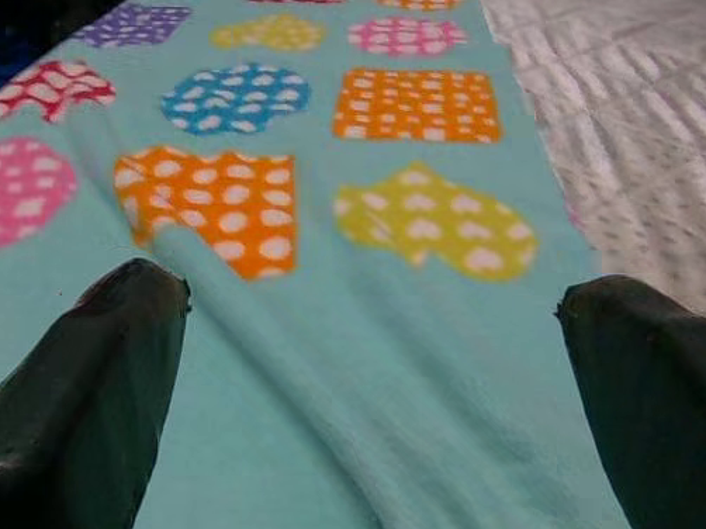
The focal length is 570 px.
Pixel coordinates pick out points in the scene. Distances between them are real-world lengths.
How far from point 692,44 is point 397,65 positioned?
0.338 meters

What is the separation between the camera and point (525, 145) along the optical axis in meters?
0.439

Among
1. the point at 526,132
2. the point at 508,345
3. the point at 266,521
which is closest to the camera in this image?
the point at 266,521

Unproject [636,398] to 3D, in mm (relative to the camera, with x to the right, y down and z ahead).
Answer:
(39, 19, 79)

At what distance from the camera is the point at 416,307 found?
0.977 ft

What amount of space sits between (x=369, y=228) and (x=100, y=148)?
223 millimetres

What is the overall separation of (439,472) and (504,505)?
0.086 feet

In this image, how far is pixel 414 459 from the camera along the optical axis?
0.225 meters

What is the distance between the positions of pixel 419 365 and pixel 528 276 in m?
0.096

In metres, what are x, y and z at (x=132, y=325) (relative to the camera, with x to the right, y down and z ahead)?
(-0.029, 0.008, 0.075)

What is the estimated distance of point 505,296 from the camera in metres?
0.309

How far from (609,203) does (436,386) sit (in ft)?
0.702

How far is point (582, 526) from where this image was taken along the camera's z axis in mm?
208

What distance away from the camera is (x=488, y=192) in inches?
15.28

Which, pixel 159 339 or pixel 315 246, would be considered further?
pixel 315 246

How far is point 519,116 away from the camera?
0.479 metres

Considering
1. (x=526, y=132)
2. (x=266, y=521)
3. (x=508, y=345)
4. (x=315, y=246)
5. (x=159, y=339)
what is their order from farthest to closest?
(x=526, y=132)
(x=315, y=246)
(x=508, y=345)
(x=266, y=521)
(x=159, y=339)

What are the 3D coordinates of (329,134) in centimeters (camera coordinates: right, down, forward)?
(-1.8, -10.2, 44.6)

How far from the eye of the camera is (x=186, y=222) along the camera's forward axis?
1.083ft

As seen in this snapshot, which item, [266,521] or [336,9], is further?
[336,9]

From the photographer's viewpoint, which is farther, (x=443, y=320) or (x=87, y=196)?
(x=87, y=196)

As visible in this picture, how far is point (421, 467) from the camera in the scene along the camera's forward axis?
22.2 centimetres

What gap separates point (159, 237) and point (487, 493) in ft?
0.708
